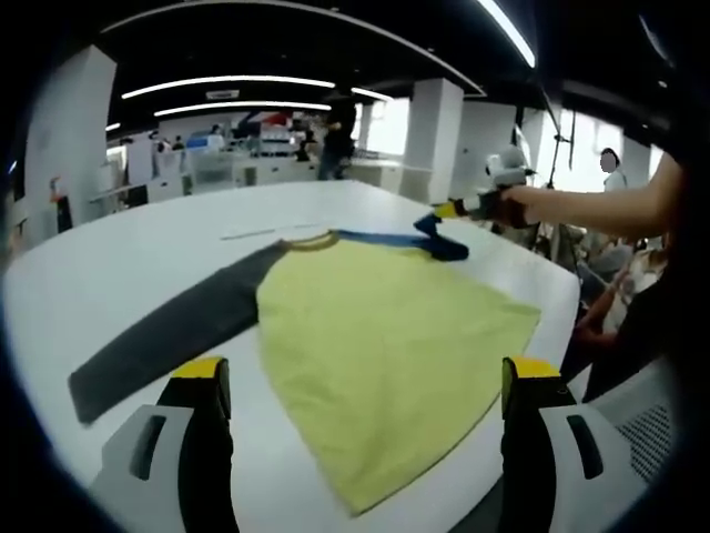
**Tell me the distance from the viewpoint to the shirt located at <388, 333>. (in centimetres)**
25.6 centimetres

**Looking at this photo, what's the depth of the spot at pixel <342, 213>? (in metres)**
0.661 metres

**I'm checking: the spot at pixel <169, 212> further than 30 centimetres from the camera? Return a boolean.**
True

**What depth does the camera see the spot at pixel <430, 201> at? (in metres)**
4.407 metres

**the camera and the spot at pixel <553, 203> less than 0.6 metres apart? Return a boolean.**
True

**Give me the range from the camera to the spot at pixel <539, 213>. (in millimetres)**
297 millimetres

